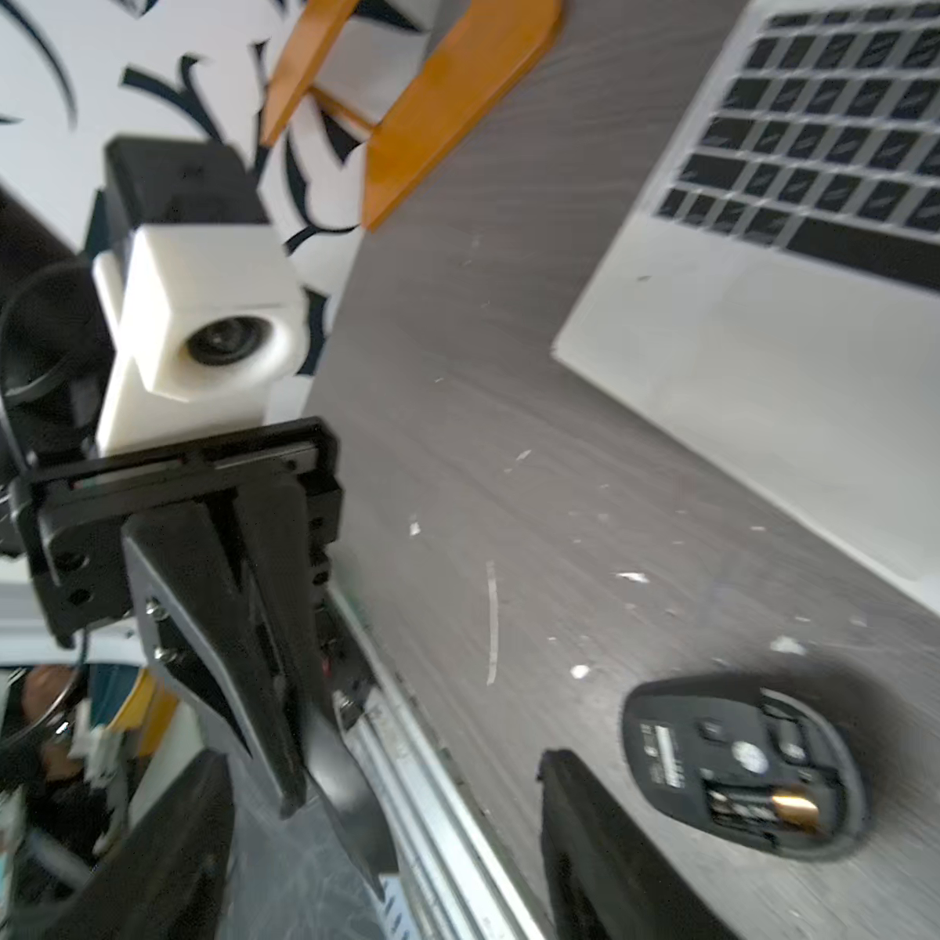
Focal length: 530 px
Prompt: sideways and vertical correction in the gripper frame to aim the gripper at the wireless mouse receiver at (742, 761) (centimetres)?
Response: right: 13.7 cm, down: 10.0 cm

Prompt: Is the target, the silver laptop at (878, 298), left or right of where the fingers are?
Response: right

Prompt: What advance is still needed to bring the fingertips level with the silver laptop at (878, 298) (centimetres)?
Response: ~16.7 cm

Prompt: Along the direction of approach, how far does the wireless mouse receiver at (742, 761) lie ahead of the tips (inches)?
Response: ~3.0 in

